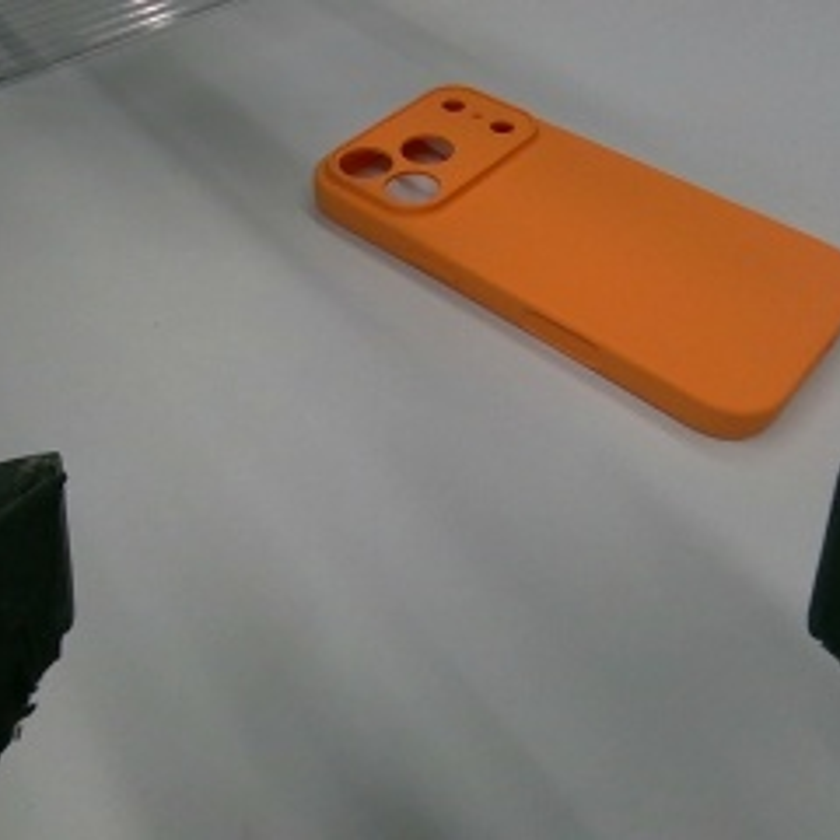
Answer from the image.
- What would the phone case at pixel x=593, y=246 measure tip to tip in cm?
- around 15 cm
